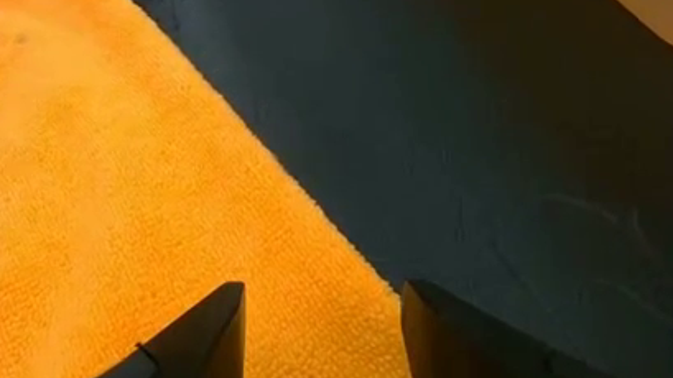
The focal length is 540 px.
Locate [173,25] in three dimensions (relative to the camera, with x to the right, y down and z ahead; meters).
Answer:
(-0.062, -0.062, 0.199)

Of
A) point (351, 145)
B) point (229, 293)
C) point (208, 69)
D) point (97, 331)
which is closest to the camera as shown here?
point (229, 293)

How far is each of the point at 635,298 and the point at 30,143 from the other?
0.181 metres

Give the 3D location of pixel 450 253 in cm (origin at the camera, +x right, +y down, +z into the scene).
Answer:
(2.8, 1.6, 13.6)

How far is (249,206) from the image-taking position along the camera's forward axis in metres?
0.149

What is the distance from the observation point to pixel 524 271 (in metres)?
0.131

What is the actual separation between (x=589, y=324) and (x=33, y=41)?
0.208 m

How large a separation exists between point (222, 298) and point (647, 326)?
92 mm

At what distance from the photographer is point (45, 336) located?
5.36 inches

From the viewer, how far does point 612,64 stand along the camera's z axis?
16.2 cm

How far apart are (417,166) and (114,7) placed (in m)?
0.131

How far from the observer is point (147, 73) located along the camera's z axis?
7.13 inches

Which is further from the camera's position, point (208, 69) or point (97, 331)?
point (208, 69)

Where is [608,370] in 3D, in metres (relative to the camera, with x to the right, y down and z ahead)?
(0.057, 0.038, 0.117)

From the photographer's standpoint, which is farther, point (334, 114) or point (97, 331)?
point (334, 114)

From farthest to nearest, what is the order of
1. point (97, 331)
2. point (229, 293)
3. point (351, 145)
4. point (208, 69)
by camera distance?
point (208, 69), point (351, 145), point (97, 331), point (229, 293)

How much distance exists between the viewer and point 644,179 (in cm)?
14.1

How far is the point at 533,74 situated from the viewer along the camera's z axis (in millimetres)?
163

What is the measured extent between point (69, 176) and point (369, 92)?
9.9 cm

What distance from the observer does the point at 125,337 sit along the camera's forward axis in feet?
0.440

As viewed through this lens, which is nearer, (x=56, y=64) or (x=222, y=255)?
(x=222, y=255)

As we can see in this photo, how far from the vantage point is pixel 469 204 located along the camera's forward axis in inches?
5.61

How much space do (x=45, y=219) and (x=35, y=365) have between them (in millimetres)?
45
